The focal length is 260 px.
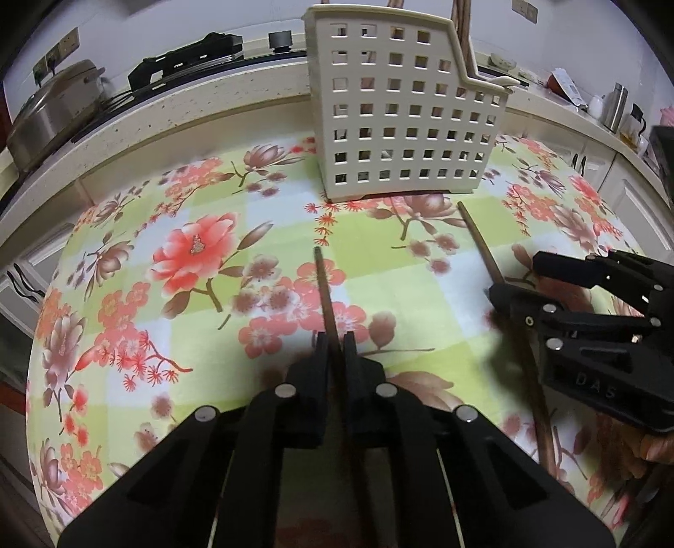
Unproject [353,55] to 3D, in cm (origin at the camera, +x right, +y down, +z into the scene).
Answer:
(1.0, -12.5, 10.6)

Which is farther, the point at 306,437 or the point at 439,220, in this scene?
the point at 439,220

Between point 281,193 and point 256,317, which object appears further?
point 281,193

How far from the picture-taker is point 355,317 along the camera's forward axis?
0.142m

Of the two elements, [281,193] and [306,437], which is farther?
[281,193]

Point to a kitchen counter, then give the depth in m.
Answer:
(236,91), 0.199 m

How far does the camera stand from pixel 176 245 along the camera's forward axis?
18.0cm

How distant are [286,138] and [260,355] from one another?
25.6cm

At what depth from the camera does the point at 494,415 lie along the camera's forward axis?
104 mm

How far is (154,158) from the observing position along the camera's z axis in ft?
0.780

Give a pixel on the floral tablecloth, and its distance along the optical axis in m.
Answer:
(202, 253), 0.173 m

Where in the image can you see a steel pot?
(55, 114)

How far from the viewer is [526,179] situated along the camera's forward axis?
0.239 metres

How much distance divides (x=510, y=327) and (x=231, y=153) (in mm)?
321

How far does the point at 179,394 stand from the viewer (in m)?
0.113

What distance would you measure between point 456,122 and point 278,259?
0.160 metres

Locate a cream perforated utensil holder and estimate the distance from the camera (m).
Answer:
[405, 114], 0.142 m

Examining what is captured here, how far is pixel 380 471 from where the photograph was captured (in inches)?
3.67

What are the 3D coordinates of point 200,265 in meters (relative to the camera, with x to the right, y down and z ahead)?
(-0.096, -0.008, 0.166)

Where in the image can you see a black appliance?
(185, 68)

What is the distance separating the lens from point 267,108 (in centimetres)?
23.7

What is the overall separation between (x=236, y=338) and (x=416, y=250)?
12.7cm
